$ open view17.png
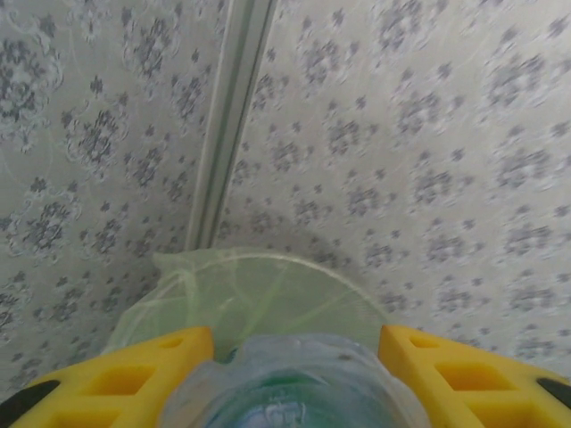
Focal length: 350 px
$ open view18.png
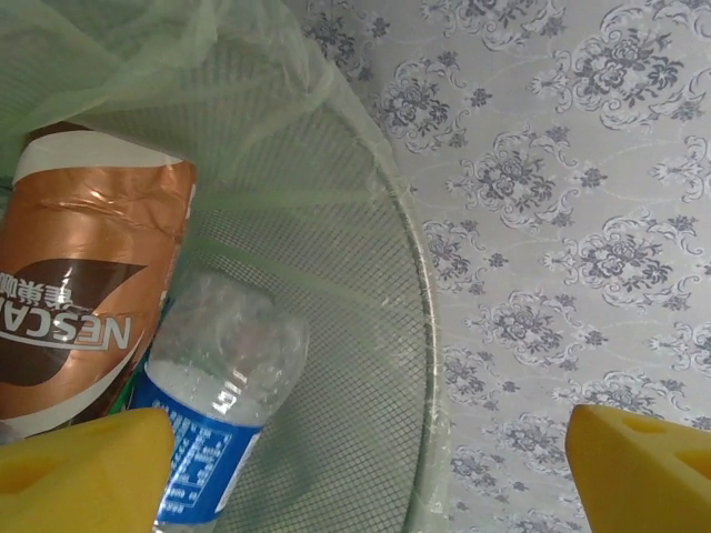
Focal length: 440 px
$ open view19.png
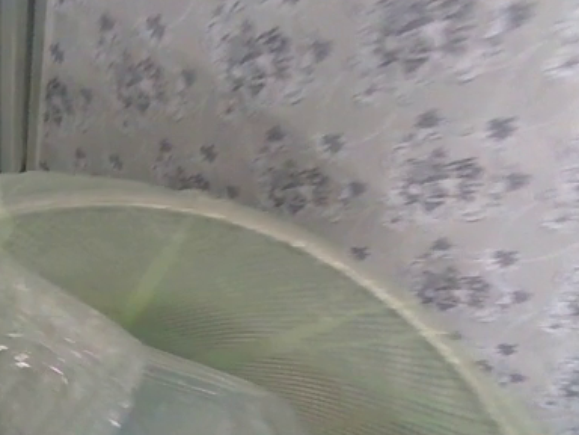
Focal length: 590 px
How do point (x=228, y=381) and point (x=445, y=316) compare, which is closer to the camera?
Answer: point (x=228, y=381)
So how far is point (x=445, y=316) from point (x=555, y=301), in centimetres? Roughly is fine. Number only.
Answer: 7
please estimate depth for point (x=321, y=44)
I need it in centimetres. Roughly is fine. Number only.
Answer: 29
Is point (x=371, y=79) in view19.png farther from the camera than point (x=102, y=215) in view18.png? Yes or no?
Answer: Yes.
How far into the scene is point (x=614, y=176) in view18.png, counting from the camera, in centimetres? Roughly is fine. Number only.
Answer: 26
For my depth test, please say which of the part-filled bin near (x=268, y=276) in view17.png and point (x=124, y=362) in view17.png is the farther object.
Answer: part-filled bin near (x=268, y=276) in view17.png
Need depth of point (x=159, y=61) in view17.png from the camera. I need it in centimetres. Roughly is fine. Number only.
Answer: 30
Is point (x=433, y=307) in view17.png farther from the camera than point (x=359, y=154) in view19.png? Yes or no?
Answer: Yes.
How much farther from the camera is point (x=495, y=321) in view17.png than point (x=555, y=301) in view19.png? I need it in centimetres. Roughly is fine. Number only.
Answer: 10
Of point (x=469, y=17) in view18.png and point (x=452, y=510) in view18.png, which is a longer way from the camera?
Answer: point (x=452, y=510) in view18.png
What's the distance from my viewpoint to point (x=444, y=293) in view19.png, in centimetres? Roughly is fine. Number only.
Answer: 38
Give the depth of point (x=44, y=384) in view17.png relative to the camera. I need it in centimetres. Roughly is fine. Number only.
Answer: 6
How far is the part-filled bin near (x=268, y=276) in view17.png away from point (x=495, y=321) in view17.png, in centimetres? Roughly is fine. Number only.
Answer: 31
